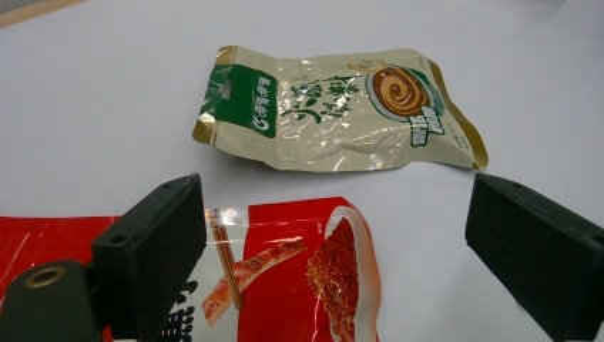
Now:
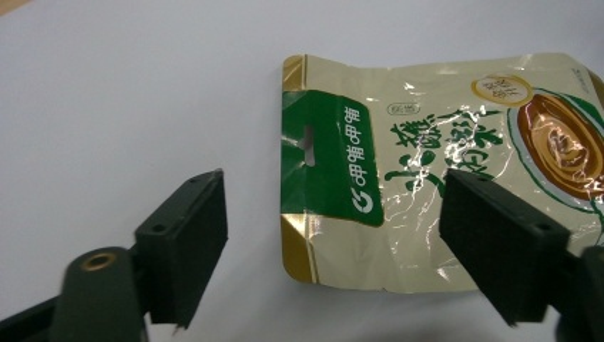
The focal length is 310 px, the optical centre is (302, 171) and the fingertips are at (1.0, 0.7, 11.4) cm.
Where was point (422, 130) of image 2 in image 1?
[310, 87]
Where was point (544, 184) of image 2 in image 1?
[382, 111]
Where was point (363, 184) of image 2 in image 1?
[264, 116]
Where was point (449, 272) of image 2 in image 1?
[314, 162]
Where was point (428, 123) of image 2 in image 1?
[314, 84]
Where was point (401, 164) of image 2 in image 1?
[293, 106]
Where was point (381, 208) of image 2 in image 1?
[274, 129]
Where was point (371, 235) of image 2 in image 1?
[262, 139]
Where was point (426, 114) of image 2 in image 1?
[314, 79]
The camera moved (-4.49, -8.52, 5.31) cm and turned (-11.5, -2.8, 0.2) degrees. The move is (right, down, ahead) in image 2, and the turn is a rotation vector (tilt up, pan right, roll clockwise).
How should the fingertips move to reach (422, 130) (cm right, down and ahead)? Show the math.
In image 1: (310, 87)
Lens distortion: small
Without the rotation = (310, 87) rotated by (11.5, 2.8, -0.2) degrees = (326, 15)
Shift in y = 15 - 130 = -115 px
Pixels from centre = 15 - 171 = -156 px
Depth = (focal length · move down - pixels from centre · move ahead) / shift = (310 · (-8.52) - (-156) · 5.31) / (-115) = (-2641.2 - (-828.36)) / (-115) = -1812.84 / (-115) = 15.8 cm
Right of the camera = (x - centre x) · depth / focal length = (422 - 302) · 15.8 / 310 = 6.1 cm
Down from the camera = (y - centre y) · depth / focal length = (130 - 171) · 15.8 / 310 = -2.1 cm
From the fingertips = (right, down, depth) - fingertips = (6.1, -2.1, 15.8) - (1.0, 0.7, 11.4) = (5.1, -2.8, 4.4) cm
If I closed now, would that point be between the fingertips? no
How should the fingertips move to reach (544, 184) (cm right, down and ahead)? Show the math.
In image 1: (382, 111)
Lens distortion: small
Without the rotation = (382, 111) rotated by (11.5, 2.8, -0.2) degrees = (404, 41)
Shift in y = 41 - 184 = -143 px
Pixels from centre = 41 - 171 = -130 px
Depth = (focal length · move down - pixels from centre · move ahead) / shift = (310 · (-8.52) - (-130) · 5.31) / (-143) = (-2641.2 - (-690.3)) / (-143) = -1950.9 / (-143) = 13.6 cm
Right of the camera ≈ 10.8 cm
Down from the camera ≈ 0.6 cm
From the fingertips = (right, down, depth) - fingertips = (10.8, 0.6, 13.6) - (1.0, 0.7, 11.4) = (9.8, -0.1, 2.2) cm
If I closed now, would that point be between the fingertips? no
